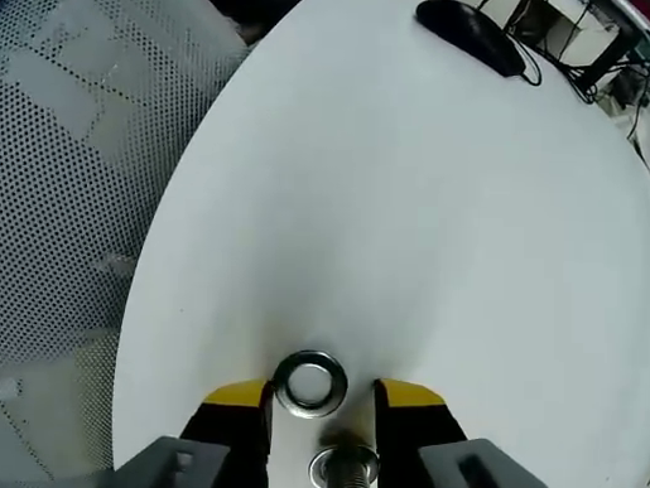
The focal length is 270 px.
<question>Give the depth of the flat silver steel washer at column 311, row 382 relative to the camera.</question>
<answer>I'd estimate 4.7 in.</answer>
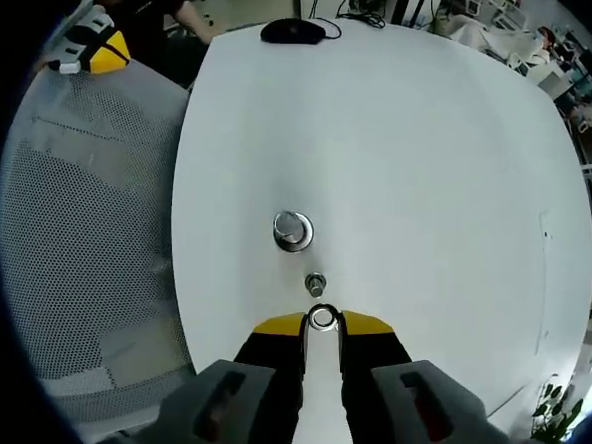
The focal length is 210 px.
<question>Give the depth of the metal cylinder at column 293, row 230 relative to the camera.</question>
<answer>I'd estimate 5.6 in.</answer>
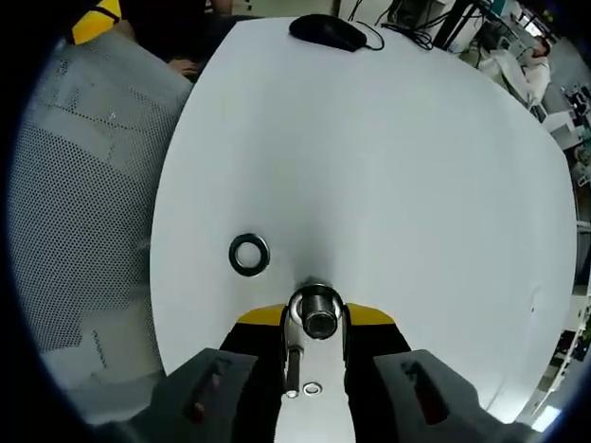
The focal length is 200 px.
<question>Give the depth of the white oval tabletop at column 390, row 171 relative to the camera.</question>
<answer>I'd estimate 6.7 in.</answer>
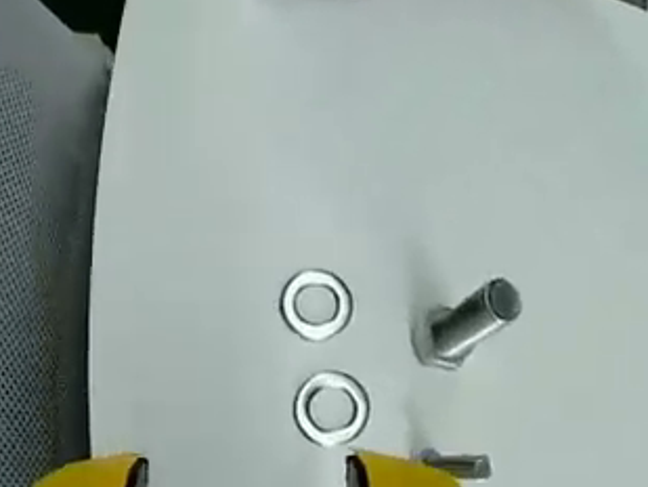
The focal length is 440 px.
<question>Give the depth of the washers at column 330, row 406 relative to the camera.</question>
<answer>I'd estimate 8.0 in.</answer>
